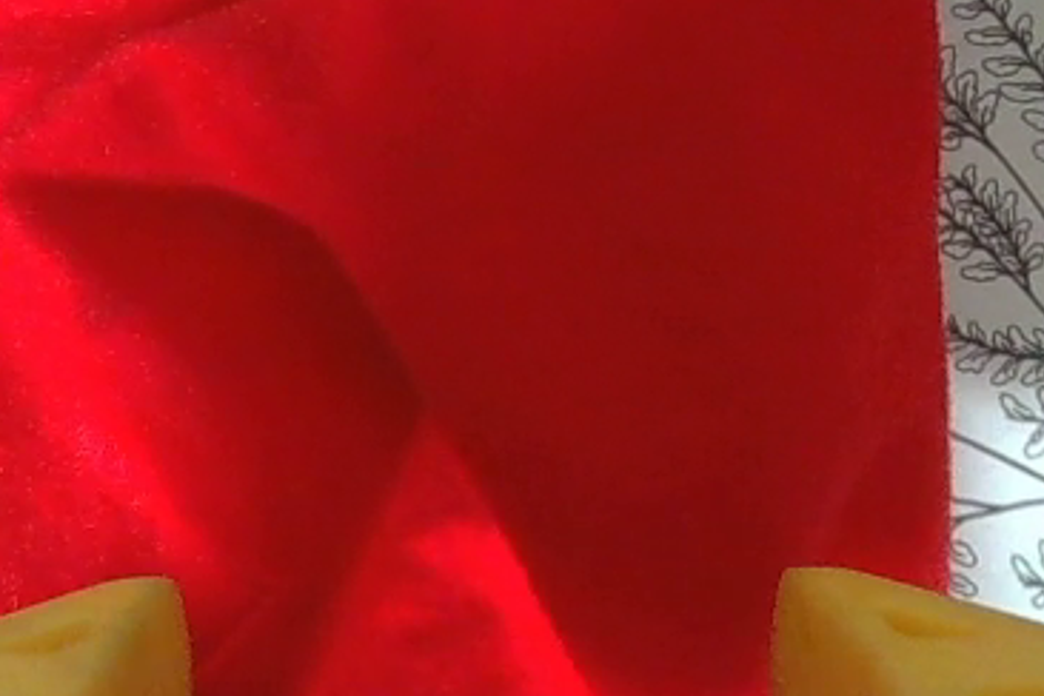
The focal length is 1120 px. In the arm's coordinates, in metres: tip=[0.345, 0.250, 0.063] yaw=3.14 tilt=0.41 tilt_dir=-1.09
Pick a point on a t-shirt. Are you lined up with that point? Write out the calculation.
T-shirt: pixel (403, 178)
Where the gripper would land: (526, 515)
Offset right in the picture ≈ -0.012 m
Offset up in the picture ≈ 0.036 m
Picture right, in the arm's axes = (cos(yaw), sin(yaw)) = (cos(3.14), sin(3.14)) = (-1.000, 0.002)
Picture up, in the arm's axes = (-sin(yaw), cos(yaw)) = (-0.002, -1.000)
Move = offset right × picture right + offset up × picture up = -0.012 × (-1.000, 0.002) + 0.036 × (-0.002, -1.000) = (0.012, -0.036) m
New position = tip + move = (0.345, 0.250) + (0.012, -0.036) = (0.357, 0.214) m
Length of the move = √(0.012² + (-0.036)²) = 0.038 m
Lined up (within 0.02 m)? 0.038 ≥ 0.02, so no
